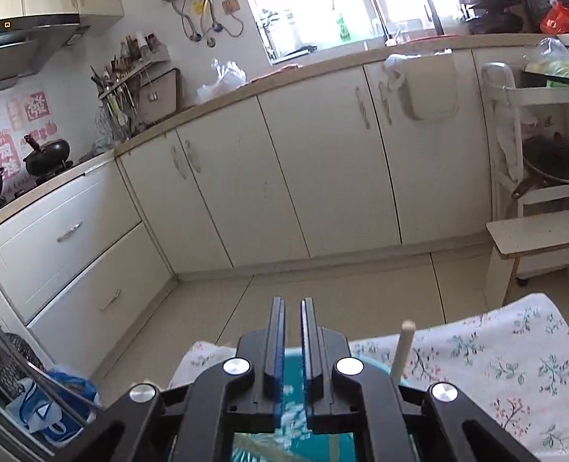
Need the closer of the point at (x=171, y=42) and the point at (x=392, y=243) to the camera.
I'd say the point at (x=392, y=243).

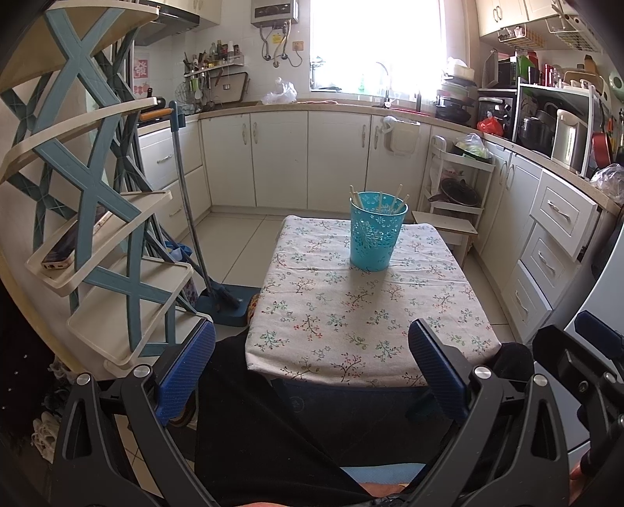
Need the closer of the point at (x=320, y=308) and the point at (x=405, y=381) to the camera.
I'd say the point at (x=405, y=381).

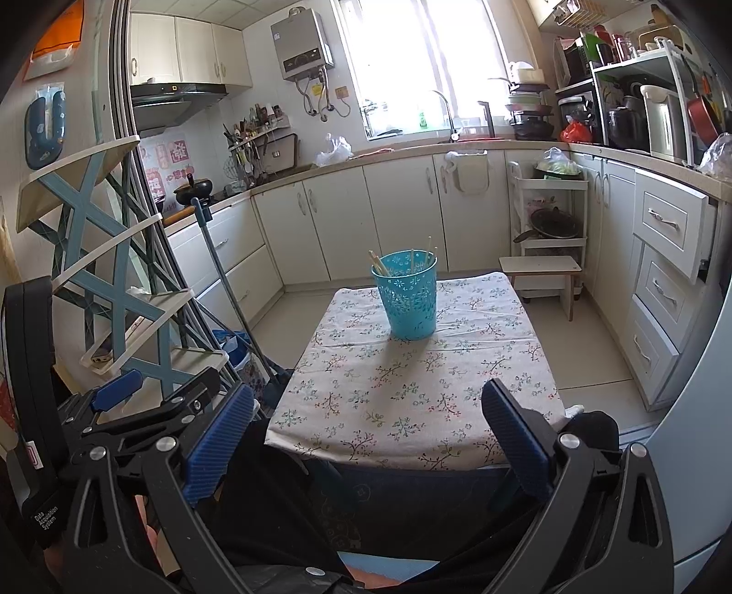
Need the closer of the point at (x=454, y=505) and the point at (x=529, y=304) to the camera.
I'd say the point at (x=454, y=505).

